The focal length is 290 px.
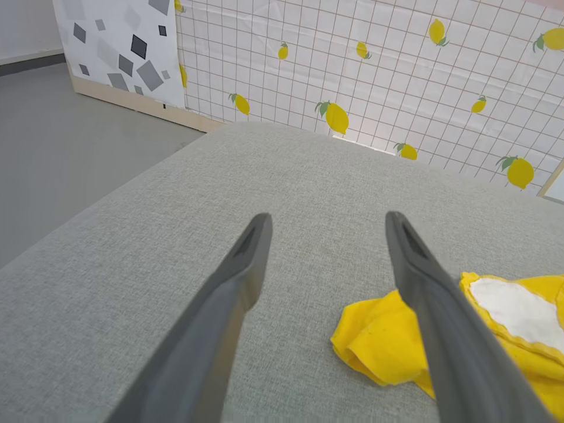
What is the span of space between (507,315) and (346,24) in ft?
2.59

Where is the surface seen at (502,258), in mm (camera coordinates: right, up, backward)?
(201, -44, -237)

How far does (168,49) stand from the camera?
3.111 feet

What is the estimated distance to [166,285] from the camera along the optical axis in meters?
0.21

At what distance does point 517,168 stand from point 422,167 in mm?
635

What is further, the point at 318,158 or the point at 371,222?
the point at 318,158

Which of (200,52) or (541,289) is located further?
(200,52)

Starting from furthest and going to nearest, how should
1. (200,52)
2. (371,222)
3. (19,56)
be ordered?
(19,56), (200,52), (371,222)

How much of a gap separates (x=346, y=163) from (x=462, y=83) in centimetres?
59.9

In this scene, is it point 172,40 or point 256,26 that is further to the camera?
point 172,40

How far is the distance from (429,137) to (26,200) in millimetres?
1102

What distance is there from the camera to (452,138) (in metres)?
0.78

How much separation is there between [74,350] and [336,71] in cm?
83.8

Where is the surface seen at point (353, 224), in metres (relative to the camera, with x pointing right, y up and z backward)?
(0.066, -0.011, -0.257)

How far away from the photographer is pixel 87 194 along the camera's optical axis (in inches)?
31.83

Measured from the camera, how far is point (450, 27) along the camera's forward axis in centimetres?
63.6

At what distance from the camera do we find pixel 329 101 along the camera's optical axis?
858 millimetres

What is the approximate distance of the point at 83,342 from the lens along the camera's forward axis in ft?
0.58

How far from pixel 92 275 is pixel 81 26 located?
119.6 cm

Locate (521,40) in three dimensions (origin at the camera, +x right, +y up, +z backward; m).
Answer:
(0.579, 0.415, -0.592)

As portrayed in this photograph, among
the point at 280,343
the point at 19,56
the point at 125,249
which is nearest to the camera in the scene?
the point at 280,343

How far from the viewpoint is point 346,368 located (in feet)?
0.55

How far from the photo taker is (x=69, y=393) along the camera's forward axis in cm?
15.8
